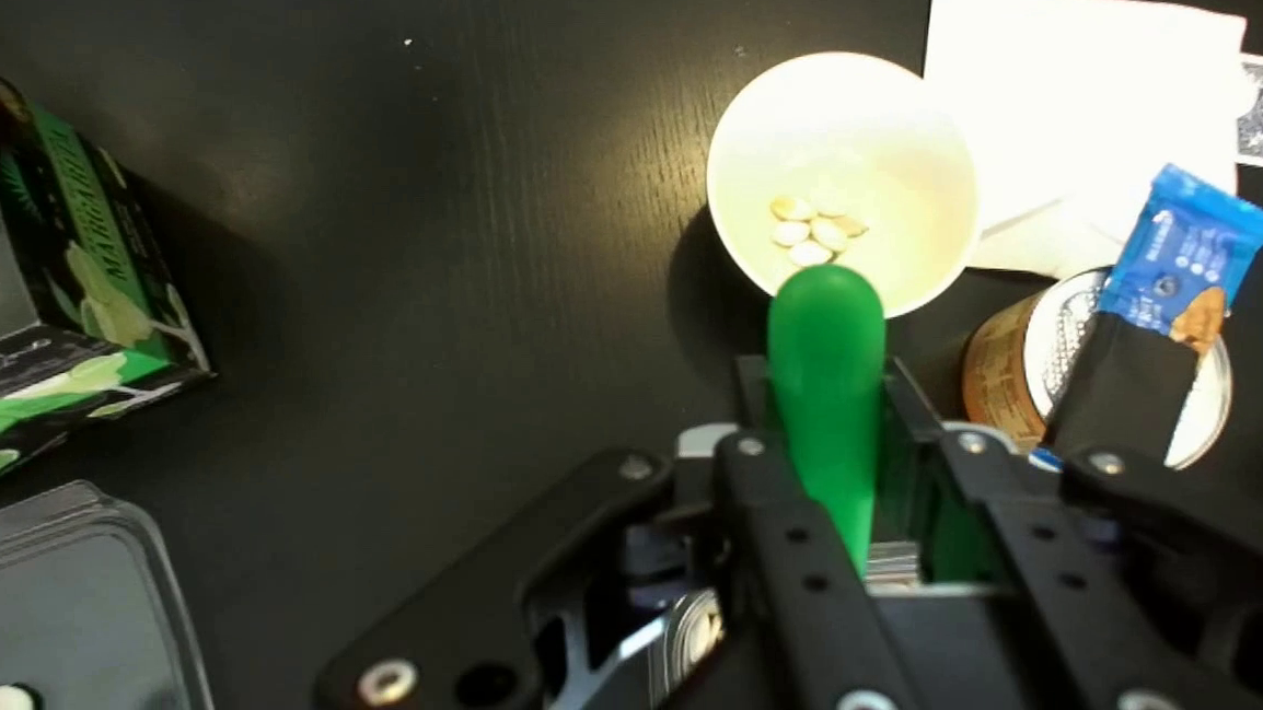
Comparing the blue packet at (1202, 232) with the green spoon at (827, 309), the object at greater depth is the blue packet.
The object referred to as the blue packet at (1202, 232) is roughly 0.06 meters long.
